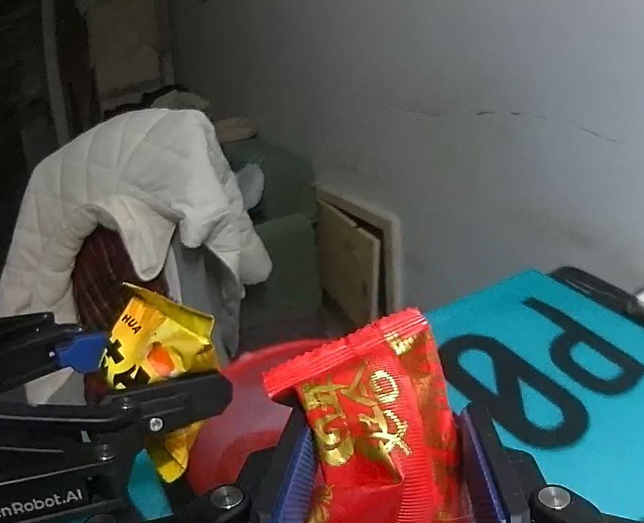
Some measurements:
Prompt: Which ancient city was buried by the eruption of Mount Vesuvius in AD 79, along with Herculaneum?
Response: Pompeii

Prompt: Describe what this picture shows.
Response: Black robotic grippers hold a yellow packet and a shiny red packet near a teal surface, with a white quilted cover draped over something and a plain wall in the background.

Prompt: i need the depth for pixel (336, 228)
Response: Approx. 115.7 cm.

Prompt: I need to know: is the red snack packet near (383, 439) over 20 cm from the camera? Reply YES or NO.
Response: NO.

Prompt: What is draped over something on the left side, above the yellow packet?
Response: A white quilted cover

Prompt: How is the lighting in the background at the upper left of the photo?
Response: Dim and dark

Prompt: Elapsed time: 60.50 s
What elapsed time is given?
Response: 60.50 s

Prompt: I want to know how far pixel (190, 15) is from the camera.
Response: Approx. 215.2 cm.

